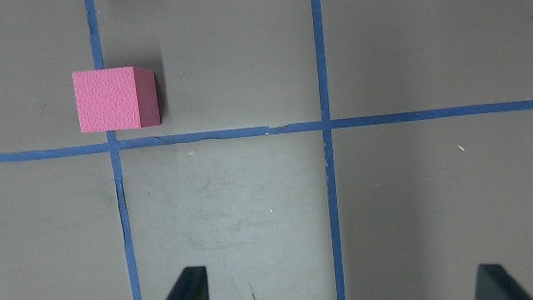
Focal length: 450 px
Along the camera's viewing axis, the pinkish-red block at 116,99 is 43 centimetres out.
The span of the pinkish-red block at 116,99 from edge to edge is 8 centimetres.
